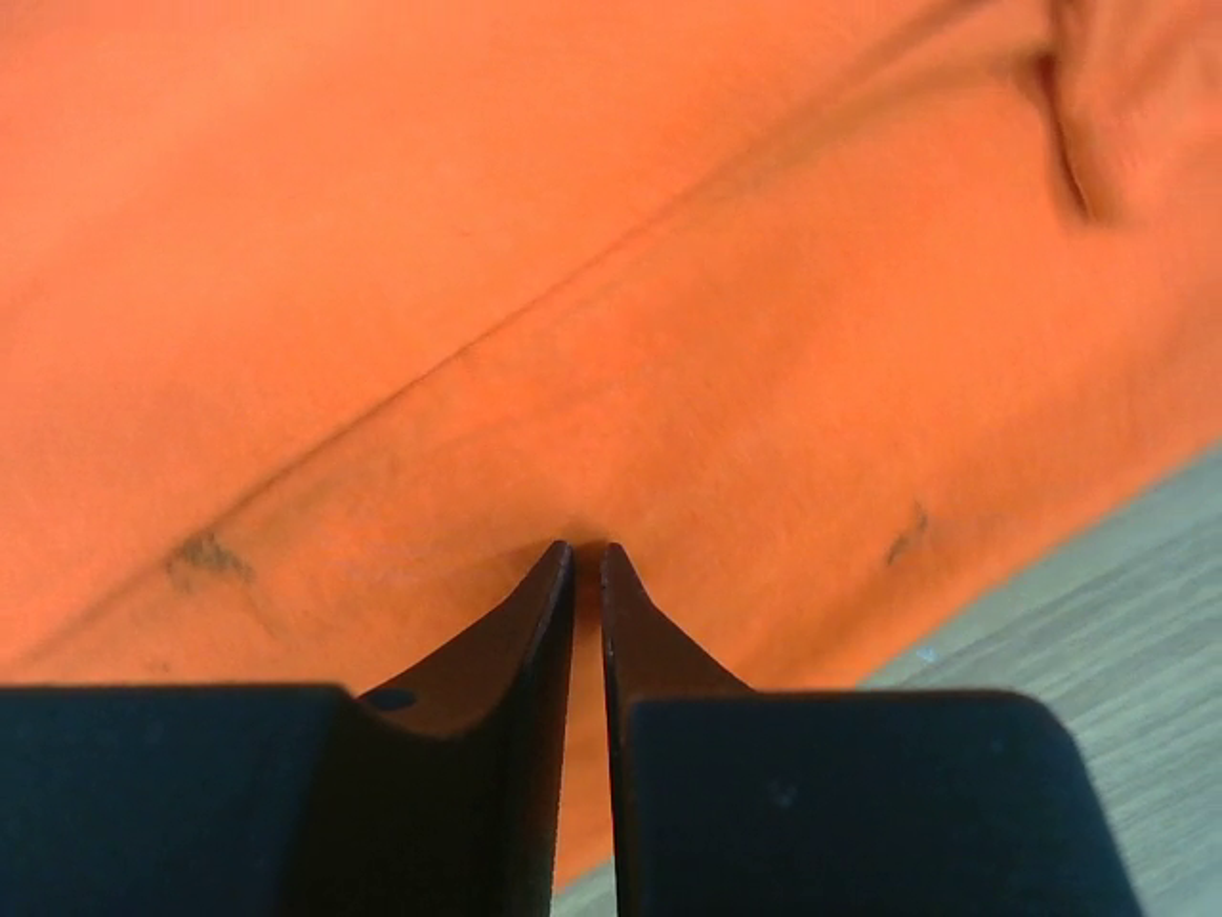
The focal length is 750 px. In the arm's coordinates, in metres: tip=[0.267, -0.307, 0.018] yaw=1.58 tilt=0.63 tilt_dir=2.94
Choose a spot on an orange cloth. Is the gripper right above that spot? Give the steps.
Orange cloth: at (392, 297)
Going straight down, the gripper lands at: (582, 556)
Gap right in the picture ≈ -0.034 m
Gap up in the picture ≈ 0.052 m
Picture right, in the arm's axes = (cos(yaw), sin(yaw)) = (cos(1.58), sin(1.58)) = (-0.009, 1.000)
Picture up, in the arm's axes = (-sin(yaw), cos(yaw)) = (-1.000, -0.009)
Move = gap right · picture right + gap up · picture up = -0.034 · (-0.009, 1.000) + 0.052 · (-1.000, -0.009) = (-0.052, -0.034) m
Goal = tip + move = (0.267, -0.307) + (-0.052, -0.034) = (0.215, -0.341) m
Length of the move = √((-0.052)² + (-0.034)²) = 0.062 m
Lined up (within 0.02 m)? 0.062 ≥ 0.02, so no
